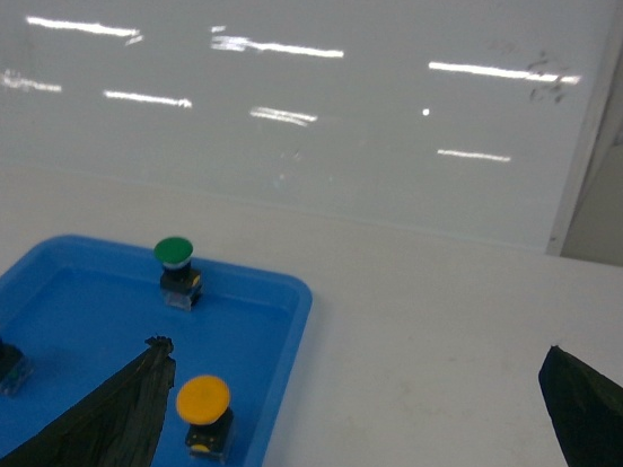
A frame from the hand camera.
Question: Where along the depth axis is the point at 465,5, counting from the camera in millimetres? Number only.
Answer: 553

Question: i need the depth for the point at 289,247
(in millimetres) Number only.
Answer: 578

Question: Which one is closer up, the point at 23,19 or the point at 584,353?
Answer: point at 584,353

Question: Find the distance between the point at 28,447 and the camera. (in millimetres) Number only.
Answer: 67

